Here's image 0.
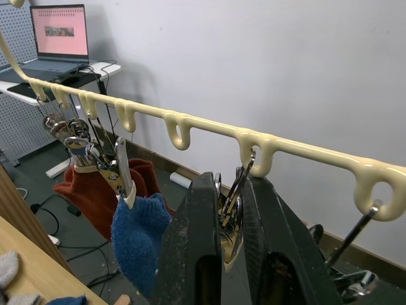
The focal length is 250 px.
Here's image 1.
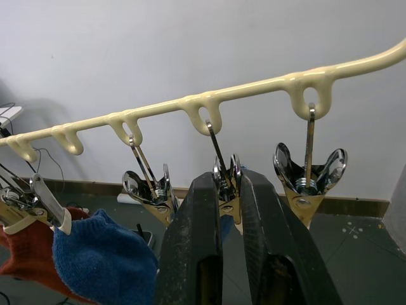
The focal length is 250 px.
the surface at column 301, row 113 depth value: 11.0 centimeters
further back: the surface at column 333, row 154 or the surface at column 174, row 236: the surface at column 333, row 154
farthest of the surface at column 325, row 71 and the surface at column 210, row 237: the surface at column 325, row 71
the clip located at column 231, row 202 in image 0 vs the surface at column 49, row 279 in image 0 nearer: the clip located at column 231, row 202 in image 0
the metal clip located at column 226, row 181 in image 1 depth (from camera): 11.1 centimeters
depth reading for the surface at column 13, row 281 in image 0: 31.3 centimeters
